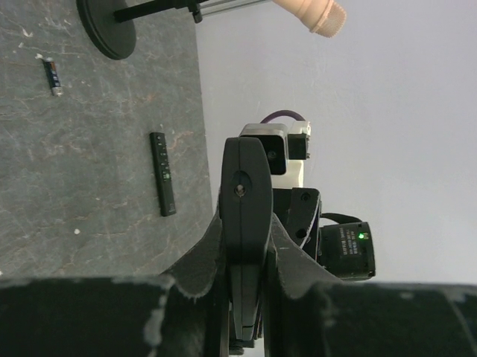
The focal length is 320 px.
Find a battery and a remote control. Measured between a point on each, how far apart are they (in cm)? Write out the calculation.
Battery: at (52, 76), depth ≈ 36.5 cm
Remote control: at (163, 175), depth ≈ 57.8 cm
Gap in the image plane ≈ 13.2 cm
Depth gap = 57.8 − 36.5 = 21.3 cm
Total distance = √(gap in the image plane² + depth gap²) = √(13.2² + 21.3²) = 25.1 cm
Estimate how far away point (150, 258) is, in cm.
52.4
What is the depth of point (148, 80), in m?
0.584
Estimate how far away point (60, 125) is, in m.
0.373
